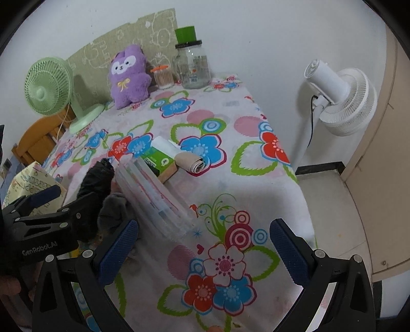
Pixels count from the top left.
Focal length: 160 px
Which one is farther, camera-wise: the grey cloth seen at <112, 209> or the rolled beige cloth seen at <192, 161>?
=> the rolled beige cloth
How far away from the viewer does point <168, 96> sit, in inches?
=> approx. 15.3 inches
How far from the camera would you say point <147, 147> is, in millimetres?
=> approx. 259 millimetres
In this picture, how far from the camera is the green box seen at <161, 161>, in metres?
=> approx. 0.196 metres
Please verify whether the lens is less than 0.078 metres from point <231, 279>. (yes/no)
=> no
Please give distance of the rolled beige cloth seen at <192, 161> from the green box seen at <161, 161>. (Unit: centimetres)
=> approx. 3.9 centimetres
